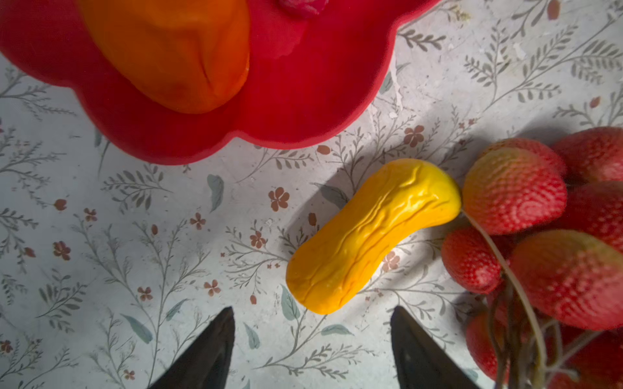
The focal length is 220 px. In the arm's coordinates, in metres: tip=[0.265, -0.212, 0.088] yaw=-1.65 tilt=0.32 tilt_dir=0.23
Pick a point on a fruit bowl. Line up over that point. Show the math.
Fruit bowl: at (319, 60)
Going straight down, the gripper lands at: (315, 276)
Gap right in the image ≈ 0.000 m
Gap up in the image ≈ 0.119 m
Image right, in the arm's axes = (cos(yaw), sin(yaw)) = (cos(-1.65), sin(-1.65)) = (-0.079, -0.997)
Image up, in the arm's axes = (-sin(yaw), cos(yaw)) = (0.997, -0.079)
Move = gap right × image right + gap up × image up = 0.000 × (-0.079, -0.997) + 0.119 × (0.997, -0.079) = (0.119, -0.009) m
New position = tip + move = (0.265, -0.212) + (0.119, -0.009) = (0.384, -0.221) m
Length of the move = √(0.119² + (-0.009)²) = 0.119 m
Already lined up (within 0.02 m)? 0.119 ≥ 0.02, so no
